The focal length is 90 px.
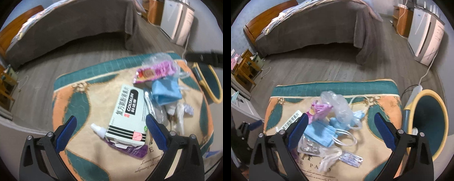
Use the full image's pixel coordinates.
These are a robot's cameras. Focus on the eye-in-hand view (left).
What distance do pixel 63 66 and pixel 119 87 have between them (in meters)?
0.606

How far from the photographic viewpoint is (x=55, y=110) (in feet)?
0.651

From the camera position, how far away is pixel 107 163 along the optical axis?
5.51 inches

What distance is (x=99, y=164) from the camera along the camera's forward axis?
0.458 ft

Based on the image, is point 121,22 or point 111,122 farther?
point 121,22

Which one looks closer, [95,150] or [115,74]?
[95,150]

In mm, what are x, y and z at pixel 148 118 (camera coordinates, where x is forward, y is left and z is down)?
(102, -49, 35)

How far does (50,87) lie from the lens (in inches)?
20.87

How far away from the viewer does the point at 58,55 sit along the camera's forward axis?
2.265ft

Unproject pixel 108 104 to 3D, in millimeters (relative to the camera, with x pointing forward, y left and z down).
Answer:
(206, 9, 30)

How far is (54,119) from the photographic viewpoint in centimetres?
18.7

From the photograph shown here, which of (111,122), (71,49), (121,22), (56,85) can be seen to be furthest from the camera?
(71,49)

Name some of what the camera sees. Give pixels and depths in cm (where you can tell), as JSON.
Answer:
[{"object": "white cap", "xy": [99, 131], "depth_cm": 15.9}, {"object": "pale medicine box", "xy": [128, 111], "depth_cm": 16.0}, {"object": "bin", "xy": [217, 86]}]

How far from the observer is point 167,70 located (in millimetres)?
152

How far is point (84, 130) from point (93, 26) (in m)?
0.663

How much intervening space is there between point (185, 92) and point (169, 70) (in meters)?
0.135

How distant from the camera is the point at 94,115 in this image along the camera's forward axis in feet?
0.643

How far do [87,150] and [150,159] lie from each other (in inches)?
5.80
